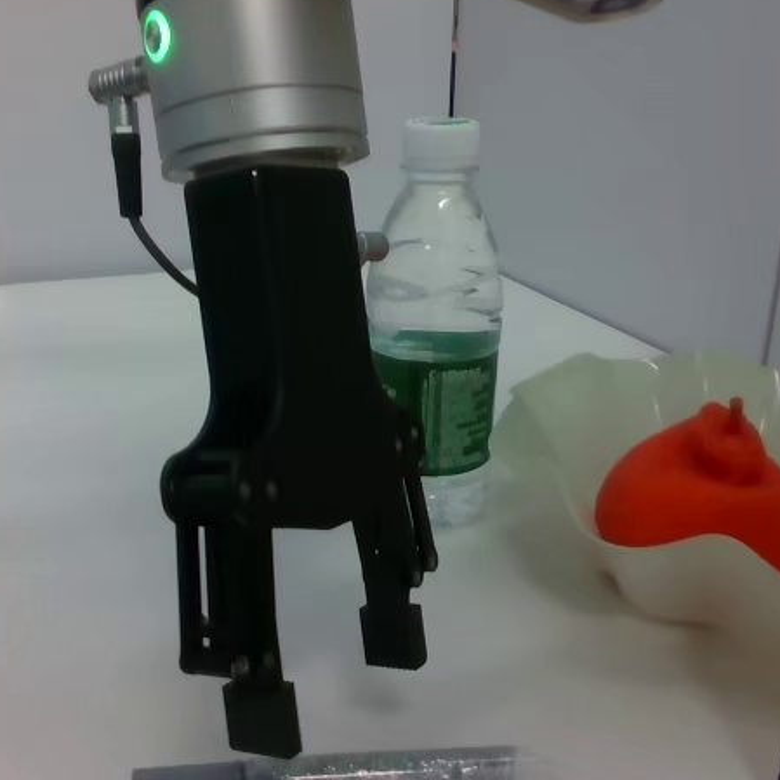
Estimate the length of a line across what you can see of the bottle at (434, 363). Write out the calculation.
Real span: about 17.6 cm
Opposite edges: (434, 118), (434, 525)
Span in the image = 525 - 118 = 407 px
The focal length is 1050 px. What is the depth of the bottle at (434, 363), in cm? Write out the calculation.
Depth = focal length * real span / span in the image = 1050 * 17.6 / 407 = 45.4 cm
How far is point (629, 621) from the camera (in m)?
0.410
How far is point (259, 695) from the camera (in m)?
0.269
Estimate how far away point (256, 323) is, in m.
0.267
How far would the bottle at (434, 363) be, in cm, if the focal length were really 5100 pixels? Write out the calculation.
Depth = focal length * real span / span in the image = 5100 * 17.6 / 407 = 220.5 cm
